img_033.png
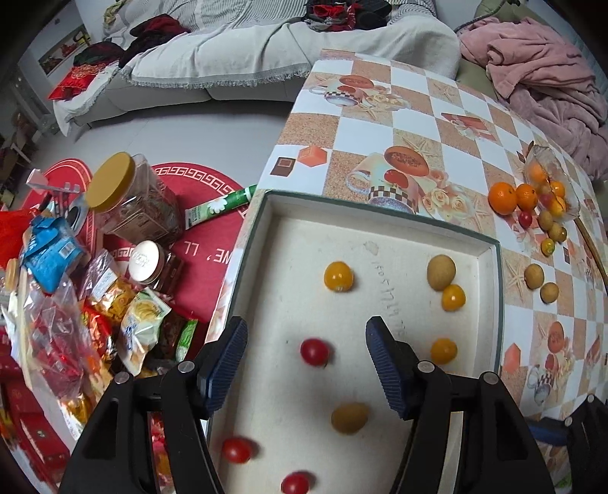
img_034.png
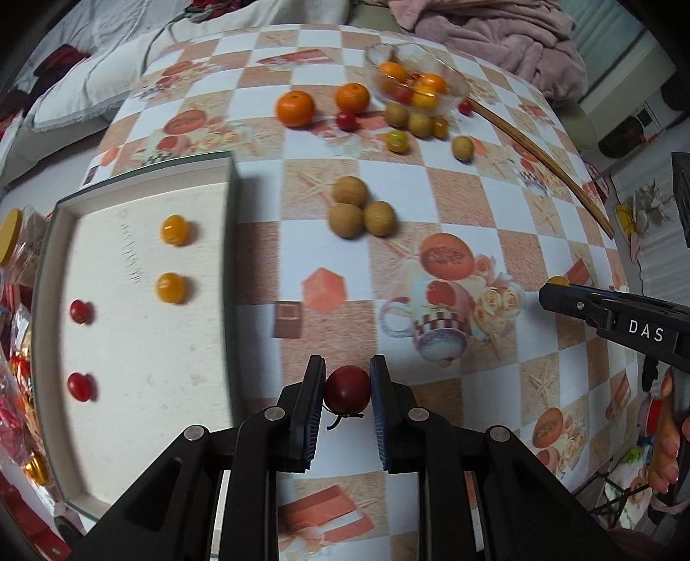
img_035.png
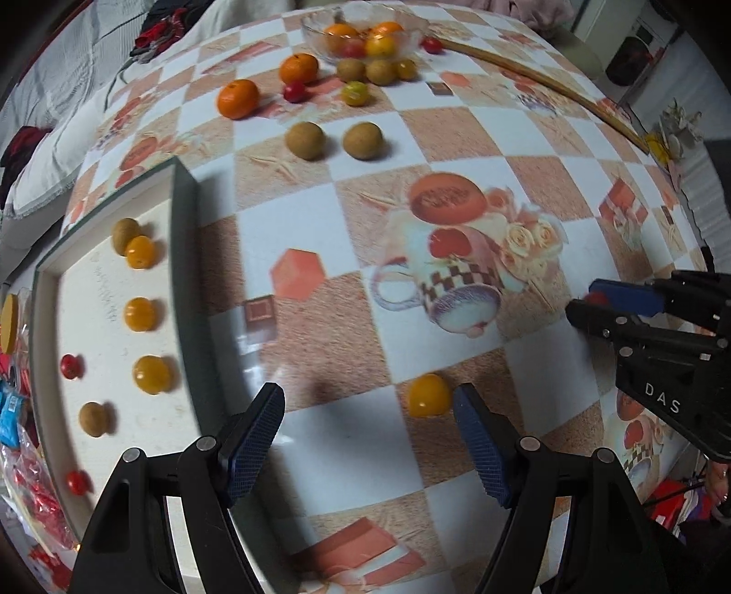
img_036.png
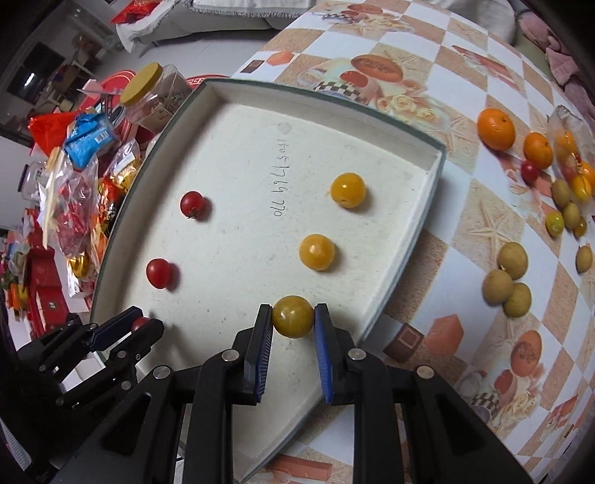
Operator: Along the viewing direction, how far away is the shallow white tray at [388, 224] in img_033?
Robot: 18.2 cm
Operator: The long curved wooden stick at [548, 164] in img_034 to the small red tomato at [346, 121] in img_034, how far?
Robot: 29.9 cm
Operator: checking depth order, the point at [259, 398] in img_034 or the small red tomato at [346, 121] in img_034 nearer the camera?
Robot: The point at [259, 398] in img_034
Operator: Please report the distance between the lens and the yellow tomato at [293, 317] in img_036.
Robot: 11.8 cm
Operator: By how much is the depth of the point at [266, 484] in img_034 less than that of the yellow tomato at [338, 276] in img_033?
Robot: 12.2 cm
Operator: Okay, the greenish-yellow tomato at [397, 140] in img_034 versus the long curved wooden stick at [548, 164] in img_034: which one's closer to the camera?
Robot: The greenish-yellow tomato
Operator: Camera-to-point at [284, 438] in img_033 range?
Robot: 14.3 cm
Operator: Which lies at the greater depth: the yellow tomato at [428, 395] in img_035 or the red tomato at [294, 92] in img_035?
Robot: The red tomato
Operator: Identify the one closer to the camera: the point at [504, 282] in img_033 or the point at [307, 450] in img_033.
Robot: The point at [307, 450] in img_033
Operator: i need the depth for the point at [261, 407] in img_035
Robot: 9.3 cm
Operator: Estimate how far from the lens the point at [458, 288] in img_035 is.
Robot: 15.4 cm
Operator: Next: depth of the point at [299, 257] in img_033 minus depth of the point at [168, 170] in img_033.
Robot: -29.1 cm
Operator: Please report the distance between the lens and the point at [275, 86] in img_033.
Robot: 73.6 cm
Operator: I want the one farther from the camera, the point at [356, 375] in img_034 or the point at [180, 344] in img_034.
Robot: The point at [180, 344] in img_034
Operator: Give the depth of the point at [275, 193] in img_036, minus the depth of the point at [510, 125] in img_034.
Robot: -11.0 cm
